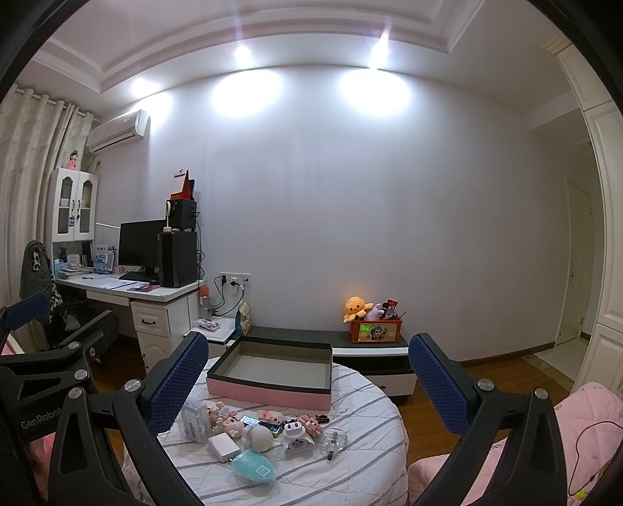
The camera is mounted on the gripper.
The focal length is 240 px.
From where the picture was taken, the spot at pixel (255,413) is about 41.1 centimetres away.
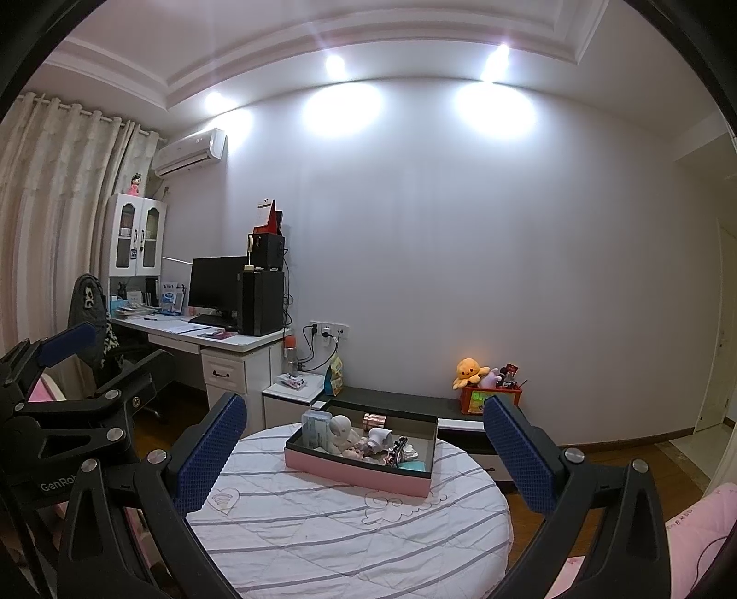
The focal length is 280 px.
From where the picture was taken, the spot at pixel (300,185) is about 168.8 centimetres away.
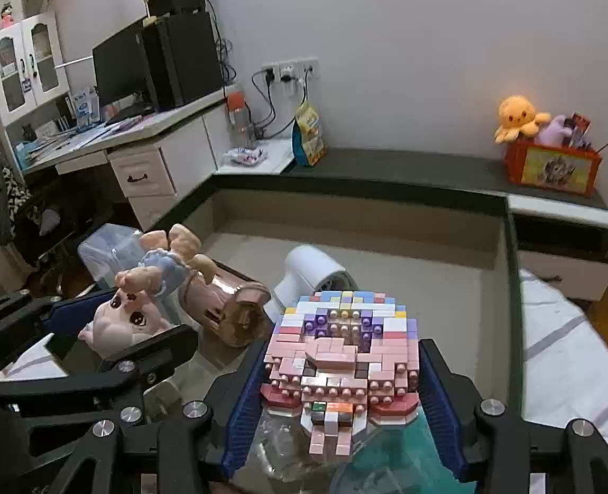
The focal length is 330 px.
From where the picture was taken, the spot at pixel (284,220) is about 30.0 centimetres away.
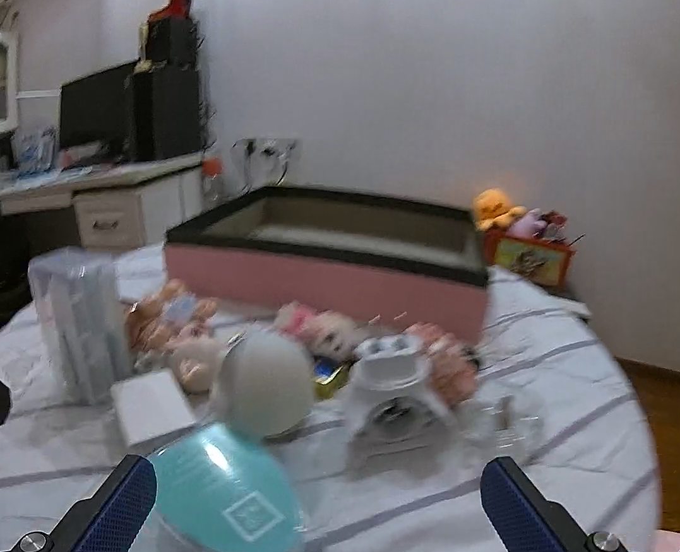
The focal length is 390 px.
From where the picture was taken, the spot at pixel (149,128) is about 118.0 centimetres away.
